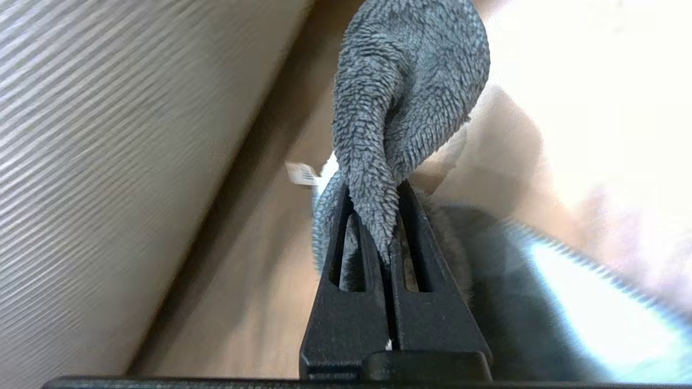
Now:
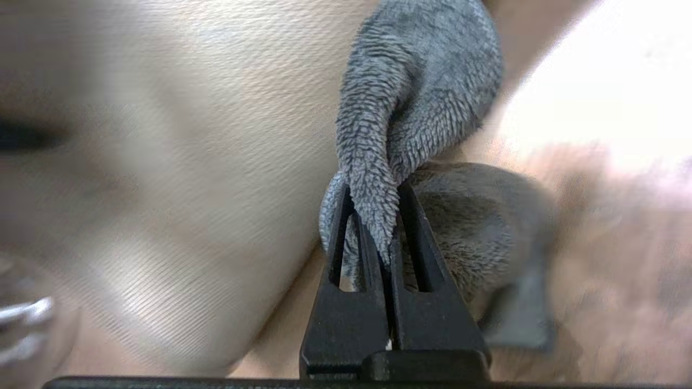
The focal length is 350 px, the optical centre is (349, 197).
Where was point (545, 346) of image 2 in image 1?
out of view
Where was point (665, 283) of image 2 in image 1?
out of view
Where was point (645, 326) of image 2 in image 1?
out of view
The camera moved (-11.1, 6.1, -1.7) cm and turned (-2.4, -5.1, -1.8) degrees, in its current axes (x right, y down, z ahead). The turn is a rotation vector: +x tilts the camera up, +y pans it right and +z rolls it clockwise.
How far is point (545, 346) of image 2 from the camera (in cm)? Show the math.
In image 1: out of view, so can't triangulate
Estimated depth ≈ 22.3 cm
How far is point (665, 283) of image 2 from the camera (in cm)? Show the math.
In image 1: out of view, so can't triangulate
Estimated depth ≈ 19.4 cm
